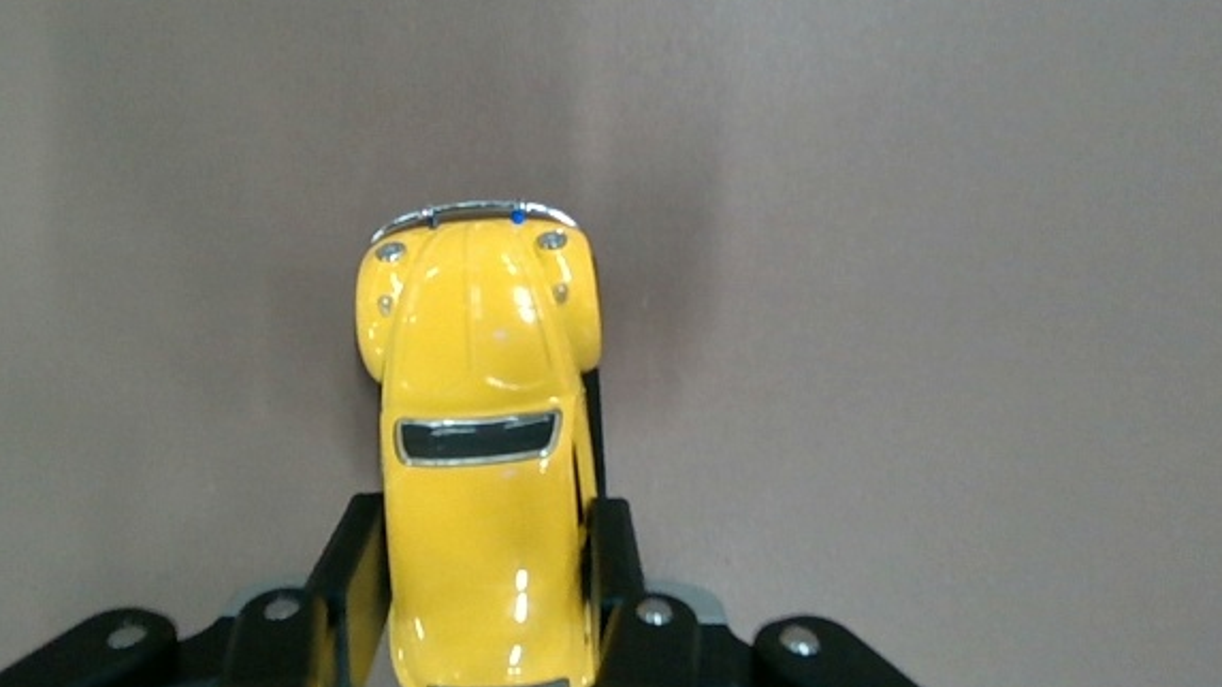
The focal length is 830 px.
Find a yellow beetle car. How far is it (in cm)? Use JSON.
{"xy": [478, 434], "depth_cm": 14.2}
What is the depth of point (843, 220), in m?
0.177
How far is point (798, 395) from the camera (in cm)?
17.9
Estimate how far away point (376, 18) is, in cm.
17.5
